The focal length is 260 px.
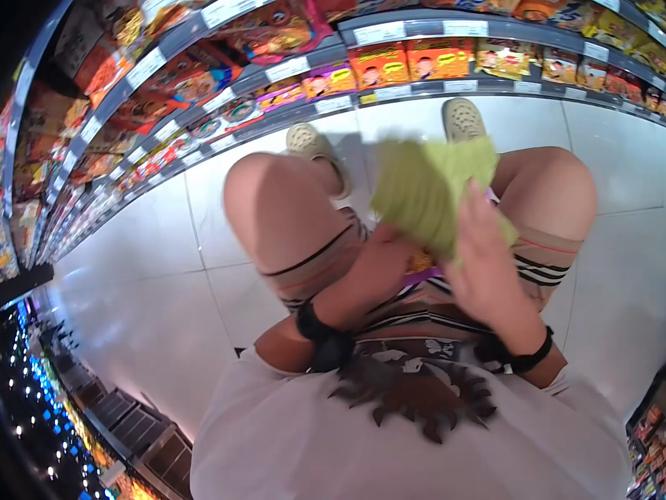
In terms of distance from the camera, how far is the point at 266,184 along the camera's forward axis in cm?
33.7

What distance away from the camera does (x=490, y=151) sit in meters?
0.243

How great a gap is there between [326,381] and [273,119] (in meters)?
0.714

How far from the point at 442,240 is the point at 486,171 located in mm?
116

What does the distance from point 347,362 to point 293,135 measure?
27.71 inches

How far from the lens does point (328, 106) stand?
63.1cm

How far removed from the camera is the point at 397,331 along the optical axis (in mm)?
393

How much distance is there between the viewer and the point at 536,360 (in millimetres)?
241

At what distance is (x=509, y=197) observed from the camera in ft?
1.052

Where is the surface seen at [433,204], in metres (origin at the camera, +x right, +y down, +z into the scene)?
(0.086, -0.040, 0.205)

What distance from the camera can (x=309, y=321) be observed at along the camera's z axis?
313 mm

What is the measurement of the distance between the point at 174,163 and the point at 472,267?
99.9cm

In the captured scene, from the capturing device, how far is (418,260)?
0.276 meters

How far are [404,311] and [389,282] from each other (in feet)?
0.574

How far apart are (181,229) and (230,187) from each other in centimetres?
92.6

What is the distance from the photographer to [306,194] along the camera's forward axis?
398 millimetres

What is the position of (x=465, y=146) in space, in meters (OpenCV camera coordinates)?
(0.146, -0.118, 0.244)

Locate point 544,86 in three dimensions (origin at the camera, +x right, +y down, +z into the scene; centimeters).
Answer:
(59.1, -48.5, 42.7)
